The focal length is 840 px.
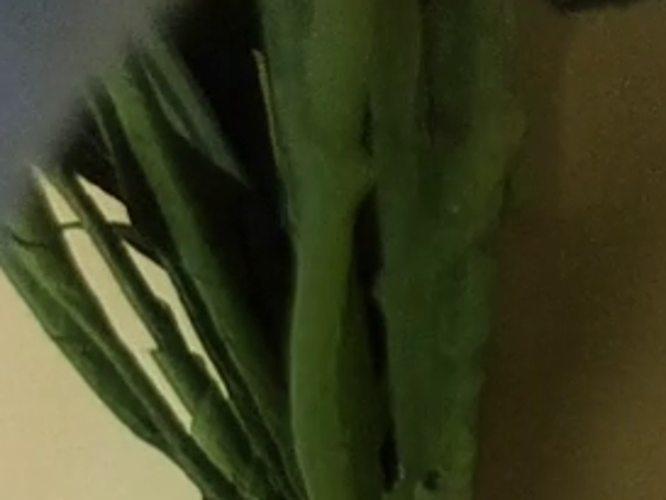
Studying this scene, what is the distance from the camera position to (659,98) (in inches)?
2.48

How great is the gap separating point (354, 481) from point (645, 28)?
4.5 cm

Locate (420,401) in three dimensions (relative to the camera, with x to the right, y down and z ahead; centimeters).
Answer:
(0.7, 1.2, 6.8)

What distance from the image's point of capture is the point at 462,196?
0.066 meters

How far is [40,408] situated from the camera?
145 mm

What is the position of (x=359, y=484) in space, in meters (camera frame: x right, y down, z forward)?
(0.002, 0.020, 0.070)

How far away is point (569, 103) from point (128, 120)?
42 mm

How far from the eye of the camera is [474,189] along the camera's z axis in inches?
2.60

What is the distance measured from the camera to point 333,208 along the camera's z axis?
0.219ft

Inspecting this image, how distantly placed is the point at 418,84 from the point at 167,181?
0.027 meters

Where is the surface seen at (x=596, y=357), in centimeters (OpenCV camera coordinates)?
(2.3, 0.9, 7.2)

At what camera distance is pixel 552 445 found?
0.249 feet

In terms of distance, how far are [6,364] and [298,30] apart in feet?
0.376

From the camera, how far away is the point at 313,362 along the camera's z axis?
0.069 m

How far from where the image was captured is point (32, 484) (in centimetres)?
15.3

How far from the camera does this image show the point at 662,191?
65mm

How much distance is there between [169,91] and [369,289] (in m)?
0.028

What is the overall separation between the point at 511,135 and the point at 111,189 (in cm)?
4.4
